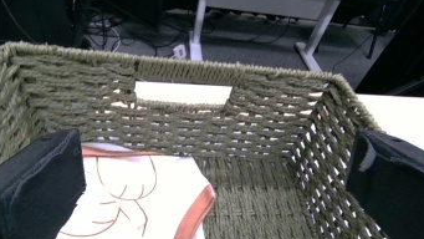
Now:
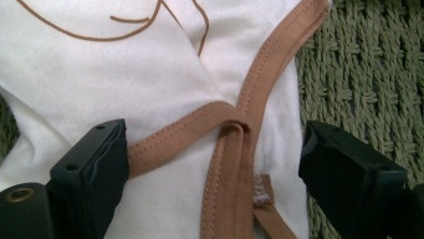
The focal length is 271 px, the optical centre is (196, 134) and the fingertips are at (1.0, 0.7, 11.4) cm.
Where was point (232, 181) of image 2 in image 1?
out of view
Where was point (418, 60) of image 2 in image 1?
[275, 215]
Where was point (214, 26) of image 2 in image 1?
[150, 217]
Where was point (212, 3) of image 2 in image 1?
[148, 204]
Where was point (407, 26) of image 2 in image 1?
[267, 194]
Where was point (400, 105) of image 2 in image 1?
out of view
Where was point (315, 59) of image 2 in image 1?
[215, 222]
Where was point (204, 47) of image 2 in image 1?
[145, 231]
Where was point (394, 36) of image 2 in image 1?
[260, 201]
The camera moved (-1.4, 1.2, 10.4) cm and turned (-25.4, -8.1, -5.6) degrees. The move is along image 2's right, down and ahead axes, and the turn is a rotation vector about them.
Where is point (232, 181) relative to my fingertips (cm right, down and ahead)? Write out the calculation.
Match in image 1: out of view, so can't triangulate
Depth by eye ≈ 10.1 cm
Right of the camera = (x - centre x) · depth / focal length = (232 - 196) · 10.1 / 271 = 1.3 cm
Down from the camera = (y - centre y) · depth / focal length = (181 - 134) · 10.1 / 271 = 1.8 cm
Offset = (right, down, depth) - fingertips = (1.3, 1.8, 10.1) - (1.0, 0.7, 11.4) = (0.3, 1.1, -1.3) cm
Is that point where the fingertips would close? yes
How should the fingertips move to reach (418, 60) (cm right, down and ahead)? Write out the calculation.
Match in image 1: (275, 215)
Lens distortion: small
Without the rotation = (275, 215) rotated by (25.4, 8.1, 5.6) degrees = (313, 103)
Disparity in x = 313 - 418 = -105 px
Pixels from centre = 313 - 196 = 117 px
Depth = (focal length · move right - pixels from centre · move ahead) / disparity = (271 · (-1.4) - 117 · 10.4) / (-105) = (-379.4 - 1216.8) / (-105) = -1596.2 / (-105) = 15.2 cm
Right of the camera ≈ 12.6 cm
Down from the camera ≈ -4.2 cm
Offset = (right, down, depth) - fingertips = (12.6, -4.2, 15.2) - (1.0, 0.7, 11.4) = (11.6, -4.9, 3.8) cm
Is that point where the fingertips would close? no
